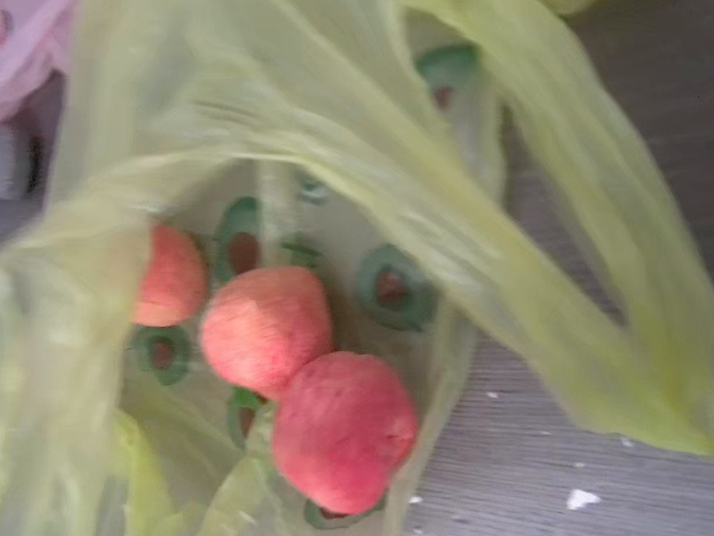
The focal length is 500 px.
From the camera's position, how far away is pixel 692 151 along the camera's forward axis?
0.655 ft

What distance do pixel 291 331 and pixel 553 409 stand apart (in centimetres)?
11.3

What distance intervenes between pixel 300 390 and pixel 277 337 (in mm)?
26

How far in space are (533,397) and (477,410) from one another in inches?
0.93

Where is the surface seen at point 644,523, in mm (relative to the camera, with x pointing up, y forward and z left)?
(-89, 194, -105)

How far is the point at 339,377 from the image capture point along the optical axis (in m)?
0.206

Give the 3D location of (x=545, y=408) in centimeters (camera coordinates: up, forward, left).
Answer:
(-5.5, 21.4, -7.5)

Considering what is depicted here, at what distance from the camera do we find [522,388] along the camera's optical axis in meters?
0.219

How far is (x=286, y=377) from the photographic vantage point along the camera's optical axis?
22.5 centimetres

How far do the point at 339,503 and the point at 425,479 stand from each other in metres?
0.053

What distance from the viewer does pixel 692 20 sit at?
0.204 metres

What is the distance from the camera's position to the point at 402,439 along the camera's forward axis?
0.694ft

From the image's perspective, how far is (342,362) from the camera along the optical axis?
8.34 inches

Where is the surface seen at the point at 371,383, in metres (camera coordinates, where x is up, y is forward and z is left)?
(-0.046, 0.207, -0.005)

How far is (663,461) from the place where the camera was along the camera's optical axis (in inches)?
7.60

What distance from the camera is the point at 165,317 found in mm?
268
